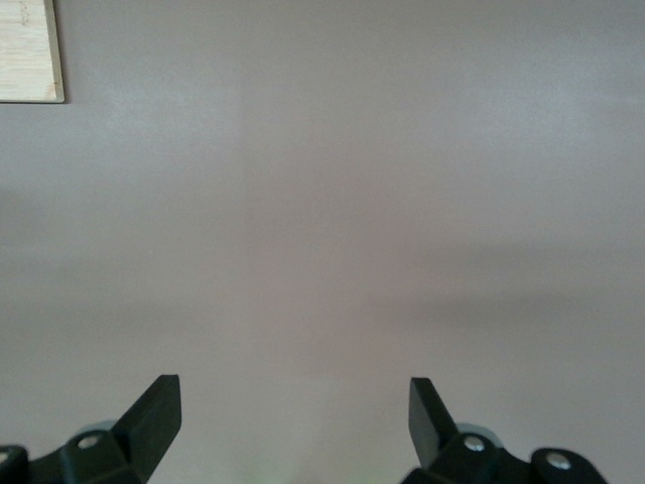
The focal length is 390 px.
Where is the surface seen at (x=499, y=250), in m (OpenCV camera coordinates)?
(0.248, 0.010, 0.554)

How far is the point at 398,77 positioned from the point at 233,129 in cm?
23.0

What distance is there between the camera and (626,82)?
1.664ft

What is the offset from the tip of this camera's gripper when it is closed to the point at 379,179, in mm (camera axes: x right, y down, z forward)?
(85, -147, 372)

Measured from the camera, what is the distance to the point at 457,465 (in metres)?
0.095

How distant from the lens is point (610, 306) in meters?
0.569

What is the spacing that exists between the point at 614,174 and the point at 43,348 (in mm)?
869

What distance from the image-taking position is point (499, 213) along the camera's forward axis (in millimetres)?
543

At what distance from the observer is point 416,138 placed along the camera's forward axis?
20.64 inches

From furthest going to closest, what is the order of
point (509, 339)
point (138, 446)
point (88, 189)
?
point (509, 339) > point (88, 189) > point (138, 446)

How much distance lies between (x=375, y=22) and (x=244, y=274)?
0.381 metres

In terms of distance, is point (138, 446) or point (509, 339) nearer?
point (138, 446)

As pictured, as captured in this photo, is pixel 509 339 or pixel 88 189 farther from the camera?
pixel 509 339

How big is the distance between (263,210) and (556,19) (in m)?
0.454

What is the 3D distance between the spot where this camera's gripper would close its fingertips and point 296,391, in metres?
0.471

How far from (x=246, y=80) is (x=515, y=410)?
630mm

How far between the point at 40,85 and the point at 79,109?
52 millimetres

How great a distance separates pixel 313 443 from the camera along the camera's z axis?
62.0cm

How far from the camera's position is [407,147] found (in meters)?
0.527

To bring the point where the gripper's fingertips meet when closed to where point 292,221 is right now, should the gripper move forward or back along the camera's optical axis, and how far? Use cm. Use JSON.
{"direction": "forward", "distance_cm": 38.5}

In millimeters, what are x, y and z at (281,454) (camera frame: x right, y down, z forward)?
(-70, 340, 625)

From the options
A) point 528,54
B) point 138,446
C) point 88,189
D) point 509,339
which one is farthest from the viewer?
point 509,339

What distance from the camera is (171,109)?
0.520m

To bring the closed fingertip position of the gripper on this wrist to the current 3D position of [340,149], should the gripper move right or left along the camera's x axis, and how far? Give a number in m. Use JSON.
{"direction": "right", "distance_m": 0.031}

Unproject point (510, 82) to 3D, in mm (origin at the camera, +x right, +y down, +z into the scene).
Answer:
(244, -212, 508)

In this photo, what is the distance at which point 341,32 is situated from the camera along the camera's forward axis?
0.499 m

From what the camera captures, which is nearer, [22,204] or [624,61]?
[624,61]
